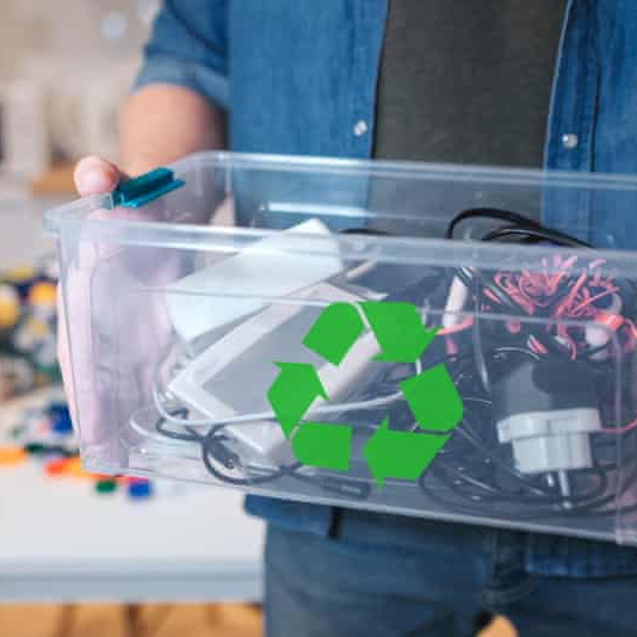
> Does the white power adapter located at column 255, row 369 surpass 14 centimetres in width? (Y/N)
N
> The white plug located at column 551, row 439 from the transparent plastic container located at column 390, row 339, distance?
approximately 9.5 centimetres
> What's the range from the camera to the white plug?
approximately 71.4 centimetres
